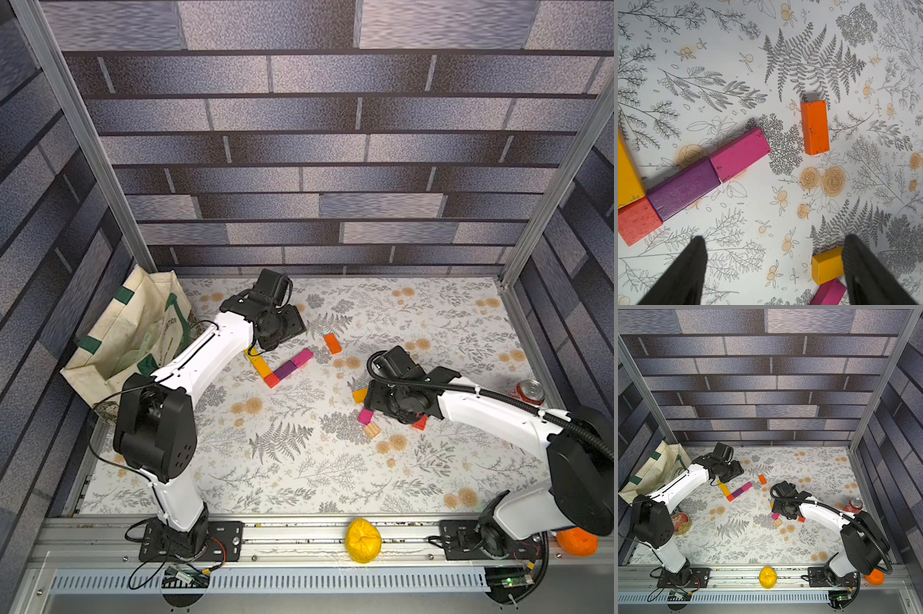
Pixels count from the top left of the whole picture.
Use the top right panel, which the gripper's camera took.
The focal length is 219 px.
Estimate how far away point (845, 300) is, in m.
0.322
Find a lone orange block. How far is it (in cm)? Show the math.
Position in the image: (815, 127)
Opposite edges: (813, 101), (817, 153)
Size in pixels = √((817 - 813)² + (153 - 101)²) = 52 px
Real size ≈ 5.9 cm
Distance from the camera = focal length · real size / size in pixels = 219 · 5.9 / 52 = 24.8 cm
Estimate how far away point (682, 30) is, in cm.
20.9
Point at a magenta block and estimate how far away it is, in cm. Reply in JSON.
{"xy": [738, 153], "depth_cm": 22.5}
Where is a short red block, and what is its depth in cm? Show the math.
Position in the image: (636, 221)
Opposite edges: (626, 206), (646, 235)
Size in pixels = √((646 - 626)² + (235 - 206)²) = 35 px
Real size ≈ 3.0 cm
Distance from the camera = focal length · real size / size in pixels = 219 · 3.0 / 35 = 18.8 cm
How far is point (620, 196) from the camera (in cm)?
18.4
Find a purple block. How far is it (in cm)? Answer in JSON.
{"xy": [684, 188], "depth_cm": 20.5}
